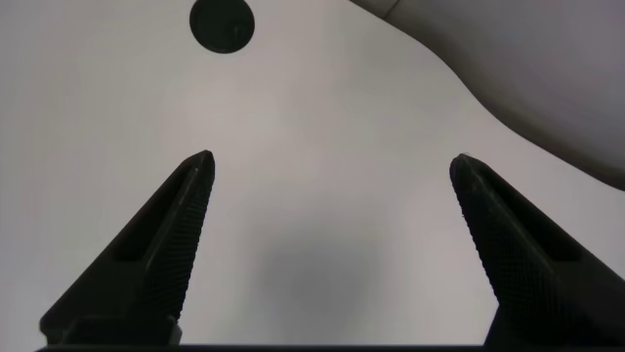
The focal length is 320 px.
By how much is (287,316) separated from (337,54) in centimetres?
26.6

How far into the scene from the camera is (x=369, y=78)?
1.063ft

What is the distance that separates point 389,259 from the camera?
1.085 ft

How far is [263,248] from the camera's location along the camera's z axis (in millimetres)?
307

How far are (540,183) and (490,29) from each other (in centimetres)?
18.3

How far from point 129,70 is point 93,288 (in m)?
0.272

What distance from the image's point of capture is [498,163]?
35.2 centimetres

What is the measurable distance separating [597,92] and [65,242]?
0.546 m

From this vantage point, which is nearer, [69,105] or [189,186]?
[189,186]

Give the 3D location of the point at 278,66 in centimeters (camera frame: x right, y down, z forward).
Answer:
(-2.7, -10.5, 30.7)

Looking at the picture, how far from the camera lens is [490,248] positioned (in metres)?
0.094

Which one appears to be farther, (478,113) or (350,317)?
(478,113)

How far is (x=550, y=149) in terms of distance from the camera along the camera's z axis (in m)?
0.467

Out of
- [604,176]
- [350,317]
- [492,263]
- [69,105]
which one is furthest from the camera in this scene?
[604,176]

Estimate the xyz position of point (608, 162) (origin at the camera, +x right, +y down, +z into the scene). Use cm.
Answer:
(41.7, -1.7, 43.1)

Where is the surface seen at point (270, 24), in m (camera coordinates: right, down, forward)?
(-0.035, -0.145, 0.305)

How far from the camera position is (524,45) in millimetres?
322

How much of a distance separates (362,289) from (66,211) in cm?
28.7

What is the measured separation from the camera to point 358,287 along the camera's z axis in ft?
1.065

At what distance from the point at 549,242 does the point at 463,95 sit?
0.302m

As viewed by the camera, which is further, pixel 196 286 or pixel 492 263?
pixel 196 286

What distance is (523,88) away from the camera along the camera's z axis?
382 millimetres

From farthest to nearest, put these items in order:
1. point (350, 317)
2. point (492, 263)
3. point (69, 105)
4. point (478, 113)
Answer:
point (478, 113) → point (350, 317) → point (69, 105) → point (492, 263)
